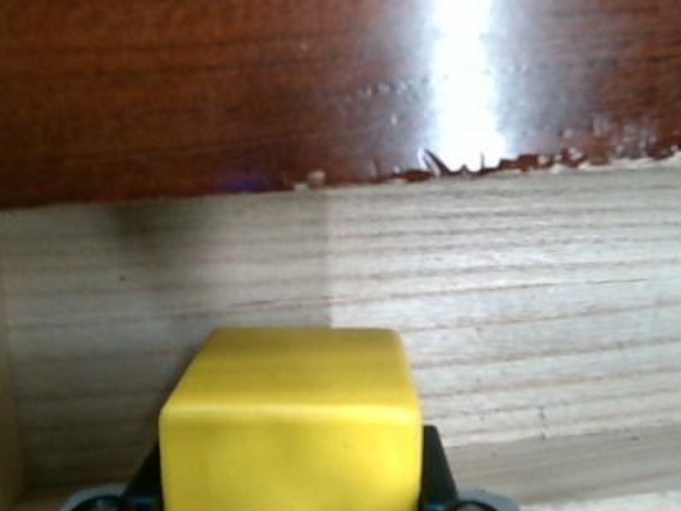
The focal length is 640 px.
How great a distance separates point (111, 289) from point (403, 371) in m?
0.104

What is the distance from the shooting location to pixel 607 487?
0.194 metres

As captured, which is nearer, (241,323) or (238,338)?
(238,338)

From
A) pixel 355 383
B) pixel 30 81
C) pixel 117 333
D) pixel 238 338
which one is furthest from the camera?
pixel 117 333

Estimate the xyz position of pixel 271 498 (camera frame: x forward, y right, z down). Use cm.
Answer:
(12.8, -1.4, 4.8)

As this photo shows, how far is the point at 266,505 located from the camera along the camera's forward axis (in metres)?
0.128

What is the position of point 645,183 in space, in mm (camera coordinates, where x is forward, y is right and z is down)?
(216, 105, -25)

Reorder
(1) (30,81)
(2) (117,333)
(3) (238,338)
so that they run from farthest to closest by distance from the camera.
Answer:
(2) (117,333) → (3) (238,338) → (1) (30,81)

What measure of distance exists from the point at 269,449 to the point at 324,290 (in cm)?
8.7

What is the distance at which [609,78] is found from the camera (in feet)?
0.394

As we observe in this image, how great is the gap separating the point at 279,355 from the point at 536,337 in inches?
4.10

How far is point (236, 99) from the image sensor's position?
0.114 meters

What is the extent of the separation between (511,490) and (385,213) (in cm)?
9.3

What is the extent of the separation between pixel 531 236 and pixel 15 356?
171 mm

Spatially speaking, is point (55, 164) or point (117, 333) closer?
point (55, 164)

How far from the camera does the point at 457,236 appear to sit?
0.693 feet

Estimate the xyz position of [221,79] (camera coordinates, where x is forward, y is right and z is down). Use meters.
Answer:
(0.113, -0.021, -0.032)

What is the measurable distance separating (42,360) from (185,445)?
0.101 m

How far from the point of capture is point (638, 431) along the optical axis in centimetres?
22.7

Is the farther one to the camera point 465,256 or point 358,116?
point 465,256

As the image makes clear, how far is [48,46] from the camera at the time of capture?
11.0 cm

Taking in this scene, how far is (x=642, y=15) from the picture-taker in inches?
4.69

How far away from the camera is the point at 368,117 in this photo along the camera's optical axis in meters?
0.117
